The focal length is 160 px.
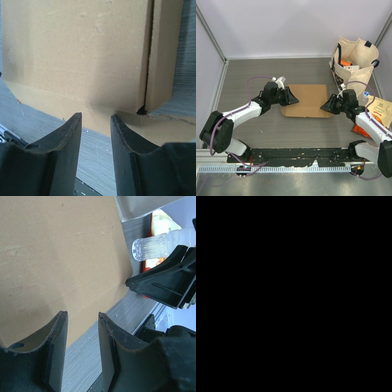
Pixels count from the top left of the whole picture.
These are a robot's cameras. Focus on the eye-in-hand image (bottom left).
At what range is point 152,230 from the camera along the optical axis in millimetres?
495

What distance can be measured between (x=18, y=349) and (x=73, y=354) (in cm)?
28.8

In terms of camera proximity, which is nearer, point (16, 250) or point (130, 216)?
point (16, 250)

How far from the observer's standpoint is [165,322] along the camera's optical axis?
71.0 centimetres

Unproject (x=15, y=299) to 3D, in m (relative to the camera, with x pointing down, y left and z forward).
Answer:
(0.006, 0.078, 0.145)

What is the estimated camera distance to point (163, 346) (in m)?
0.035

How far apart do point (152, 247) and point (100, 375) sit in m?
0.346

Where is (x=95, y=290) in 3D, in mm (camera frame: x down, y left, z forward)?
(-4, 4, 236)

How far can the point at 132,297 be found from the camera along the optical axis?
48.1cm

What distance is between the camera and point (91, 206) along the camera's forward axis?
0.747 feet

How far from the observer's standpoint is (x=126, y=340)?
0.079 metres

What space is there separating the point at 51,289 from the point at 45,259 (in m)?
0.034

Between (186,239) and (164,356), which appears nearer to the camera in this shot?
(164,356)

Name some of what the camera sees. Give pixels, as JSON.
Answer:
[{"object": "clear bottle", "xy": [155, 247]}]

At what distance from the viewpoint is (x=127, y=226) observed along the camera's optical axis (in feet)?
1.442

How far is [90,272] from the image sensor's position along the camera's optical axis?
227 millimetres

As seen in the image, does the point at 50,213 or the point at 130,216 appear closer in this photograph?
the point at 50,213

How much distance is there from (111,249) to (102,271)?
1.78 inches
